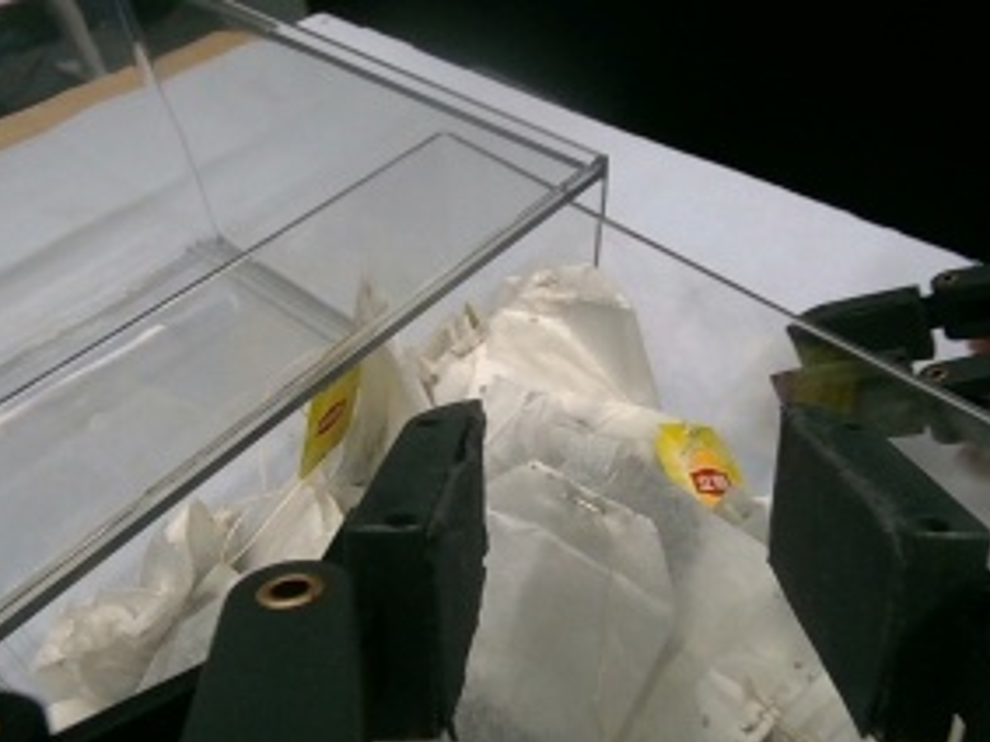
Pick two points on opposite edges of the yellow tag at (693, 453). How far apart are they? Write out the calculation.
True size: about 2.0 cm
Edges: (663, 424), (728, 488)
Size in pixels = sqrt((728 - 663)^2 + (488 - 424)^2) = 91 px
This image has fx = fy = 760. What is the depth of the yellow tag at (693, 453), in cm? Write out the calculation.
Distance from the camera = focal length * true size / size in pixels = 760 * 2.0 / 91 = 16.7 cm
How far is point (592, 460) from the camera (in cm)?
14.9
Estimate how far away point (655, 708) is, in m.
0.109
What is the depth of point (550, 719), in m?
0.112
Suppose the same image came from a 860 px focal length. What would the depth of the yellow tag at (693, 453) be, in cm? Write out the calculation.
Distance from the camera = focal length * true size / size in pixels = 860 * 2.0 / 91 = 18.9 cm
